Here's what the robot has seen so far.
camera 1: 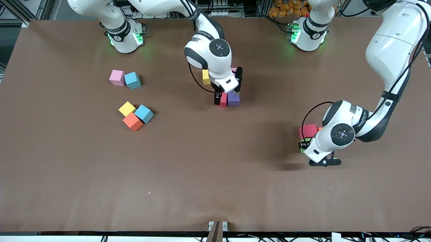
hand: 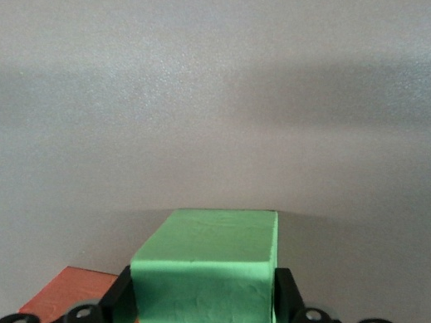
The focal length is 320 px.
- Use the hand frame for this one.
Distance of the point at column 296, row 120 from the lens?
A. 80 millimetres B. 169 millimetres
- B. 169 millimetres
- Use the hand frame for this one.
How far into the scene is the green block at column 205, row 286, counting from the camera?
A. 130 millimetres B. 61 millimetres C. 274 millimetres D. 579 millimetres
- A. 130 millimetres
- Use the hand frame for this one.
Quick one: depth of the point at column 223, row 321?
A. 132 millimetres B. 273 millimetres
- A. 132 millimetres
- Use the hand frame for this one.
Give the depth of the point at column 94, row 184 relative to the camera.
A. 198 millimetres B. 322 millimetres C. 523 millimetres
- A. 198 millimetres
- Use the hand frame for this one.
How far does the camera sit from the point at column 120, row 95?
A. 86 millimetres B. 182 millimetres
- B. 182 millimetres
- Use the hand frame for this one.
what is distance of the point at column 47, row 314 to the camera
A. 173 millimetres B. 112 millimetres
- A. 173 millimetres
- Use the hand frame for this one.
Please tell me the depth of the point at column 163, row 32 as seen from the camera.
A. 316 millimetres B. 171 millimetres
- B. 171 millimetres
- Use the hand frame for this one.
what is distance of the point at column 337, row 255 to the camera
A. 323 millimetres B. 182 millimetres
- B. 182 millimetres
